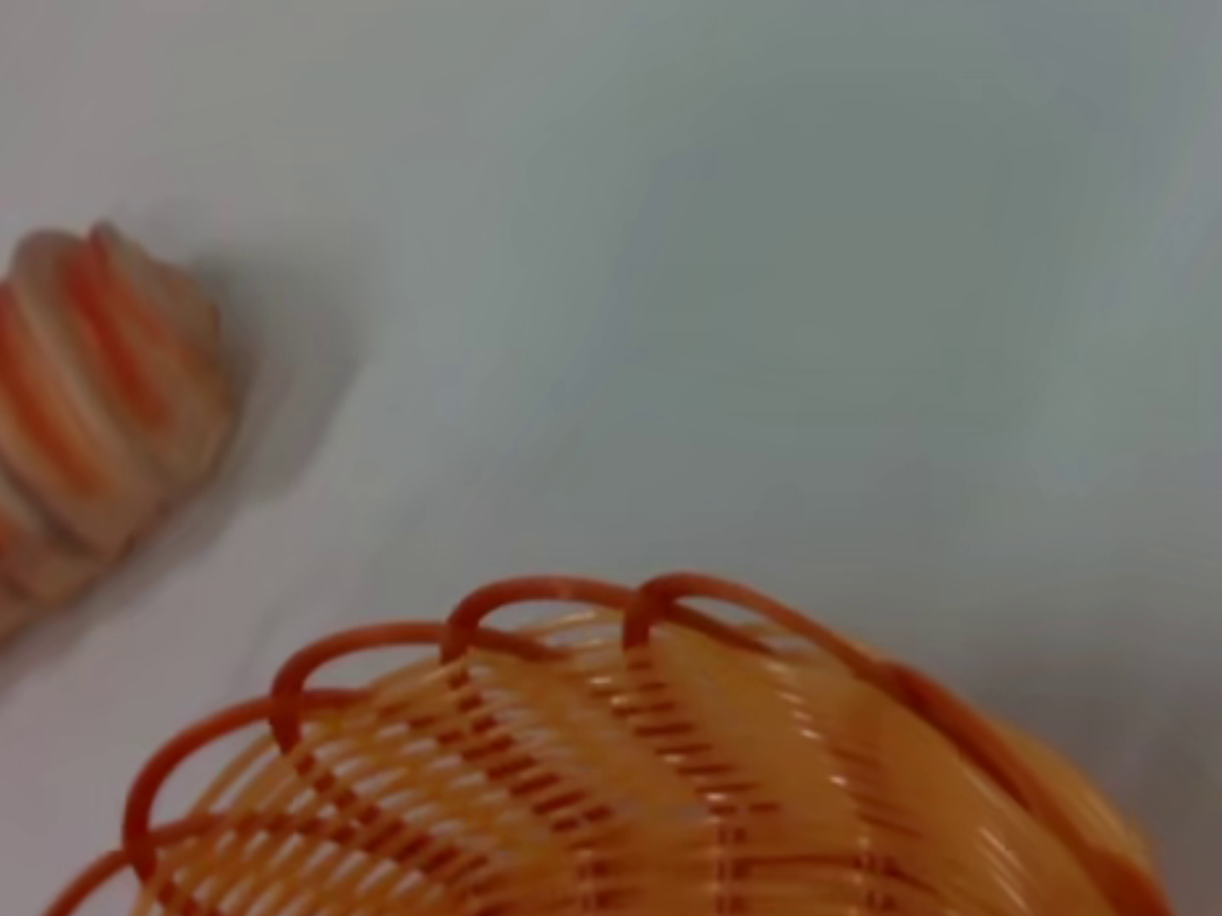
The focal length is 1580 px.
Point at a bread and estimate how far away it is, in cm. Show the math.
Location: (79, 399)
Endpoints: (99, 226), (99, 579)
Size in the image = 579 - 226 = 353 px
Real size ≈ 6.8 cm
Distance from the camera = focal length * real size / size in the image = 1580 * 6.8 / 353 = 30.4 cm
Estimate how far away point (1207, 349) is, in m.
0.26
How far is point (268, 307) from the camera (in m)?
0.33
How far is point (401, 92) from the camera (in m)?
0.34
